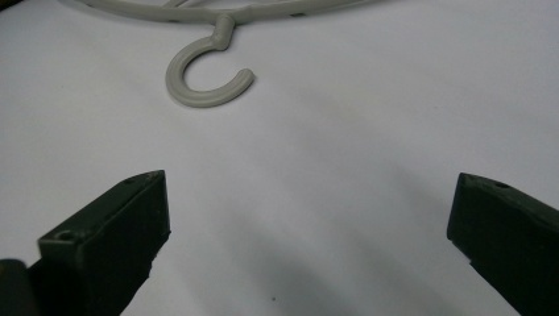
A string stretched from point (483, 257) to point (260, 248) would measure 0.088 metres.
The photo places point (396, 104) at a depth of 0.169 metres.
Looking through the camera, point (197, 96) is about 0.187 metres away.
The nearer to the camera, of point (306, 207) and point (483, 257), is point (483, 257).
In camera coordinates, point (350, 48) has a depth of 0.200 metres.
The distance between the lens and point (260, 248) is 0.134 metres.
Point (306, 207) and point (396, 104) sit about 0.084 metres from each other.
